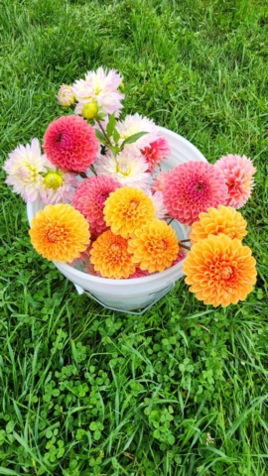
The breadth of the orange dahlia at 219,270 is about 0.10 metres.
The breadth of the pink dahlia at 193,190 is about 0.10 metres.
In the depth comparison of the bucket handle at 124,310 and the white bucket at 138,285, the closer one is the white bucket.
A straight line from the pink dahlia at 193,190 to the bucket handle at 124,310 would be 0.37 metres long.
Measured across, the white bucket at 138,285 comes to 0.30 metres.
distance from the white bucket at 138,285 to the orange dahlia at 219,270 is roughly 0.16 metres
